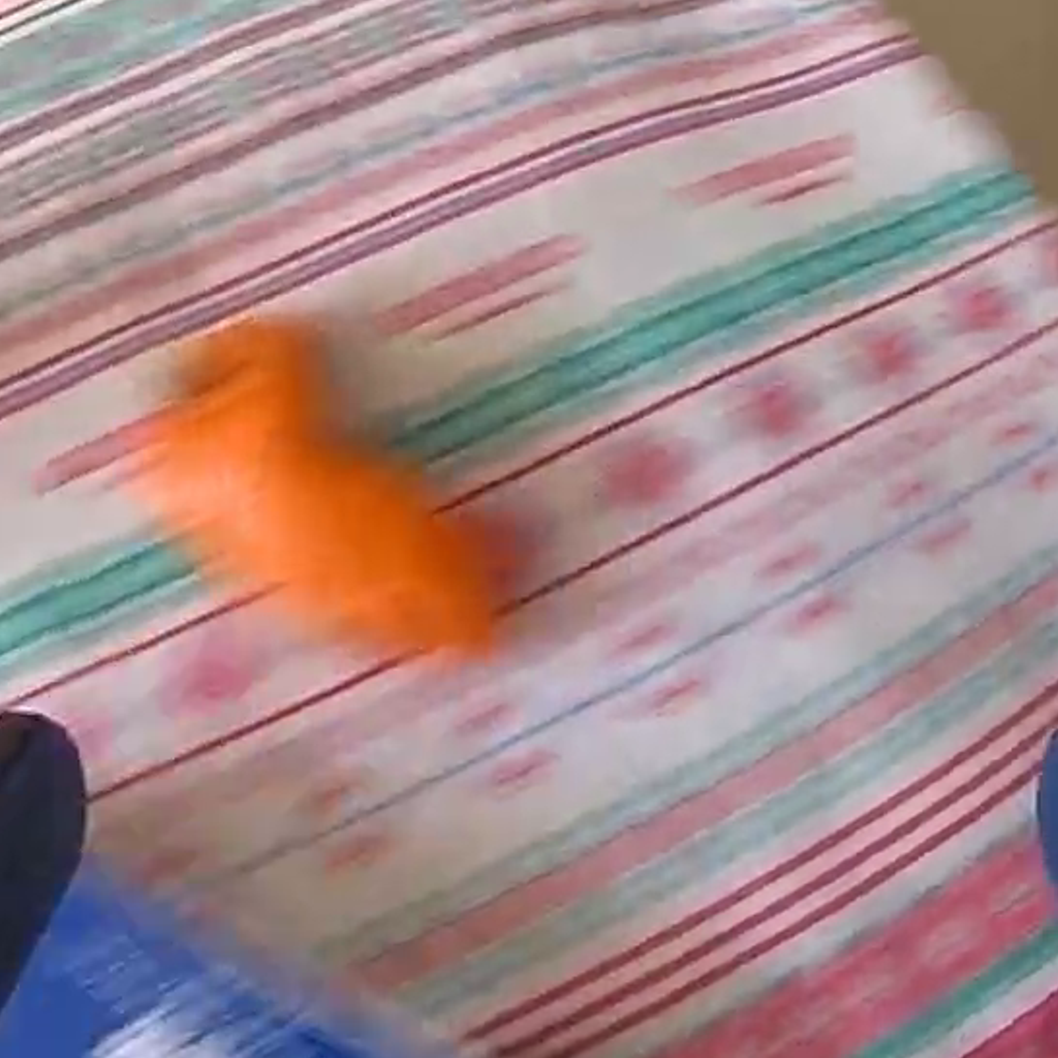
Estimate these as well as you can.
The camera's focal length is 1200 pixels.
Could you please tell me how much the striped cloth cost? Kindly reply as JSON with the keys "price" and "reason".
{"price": null, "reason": "I'm sorry, but the price can't be told from a photo."}

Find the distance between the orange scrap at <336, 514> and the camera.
18.6 centimeters.

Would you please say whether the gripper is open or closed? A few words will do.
It appears open.

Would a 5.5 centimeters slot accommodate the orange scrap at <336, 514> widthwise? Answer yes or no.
Yes.

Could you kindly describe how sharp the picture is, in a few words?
Blurry, especially the orange object.

